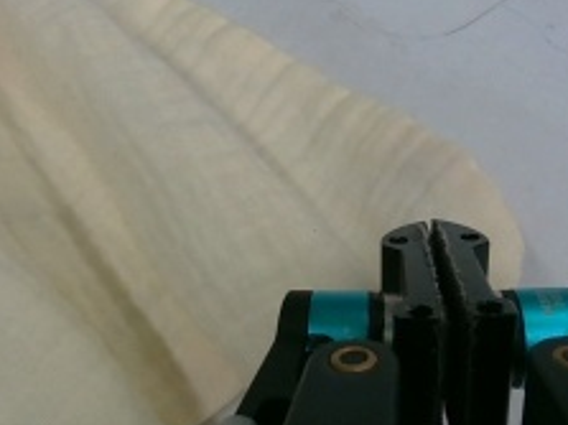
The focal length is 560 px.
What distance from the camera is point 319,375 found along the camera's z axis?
0.217ft

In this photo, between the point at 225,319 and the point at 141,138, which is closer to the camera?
the point at 225,319

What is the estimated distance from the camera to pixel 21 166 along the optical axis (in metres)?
0.18

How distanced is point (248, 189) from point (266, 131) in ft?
0.08

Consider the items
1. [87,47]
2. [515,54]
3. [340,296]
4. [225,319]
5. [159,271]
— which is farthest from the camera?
[87,47]

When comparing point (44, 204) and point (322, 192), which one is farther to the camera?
point (44, 204)

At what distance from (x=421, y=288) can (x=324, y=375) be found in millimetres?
23

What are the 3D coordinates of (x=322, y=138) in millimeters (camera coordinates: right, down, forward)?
(10, -19, 143)

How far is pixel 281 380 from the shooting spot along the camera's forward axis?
0.07 meters

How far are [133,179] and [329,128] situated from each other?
0.174 feet

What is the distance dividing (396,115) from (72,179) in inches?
3.76

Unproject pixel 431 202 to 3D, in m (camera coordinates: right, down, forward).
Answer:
(0.034, -0.002, 0.124)

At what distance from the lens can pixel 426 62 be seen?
6.59 inches

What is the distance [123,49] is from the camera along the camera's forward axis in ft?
0.61

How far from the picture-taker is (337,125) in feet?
0.47

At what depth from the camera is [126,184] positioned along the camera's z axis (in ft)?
0.51

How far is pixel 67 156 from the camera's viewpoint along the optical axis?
17.6 centimetres

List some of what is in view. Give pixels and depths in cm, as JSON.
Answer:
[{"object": "cloth", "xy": [24, 260], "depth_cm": 16.4}]
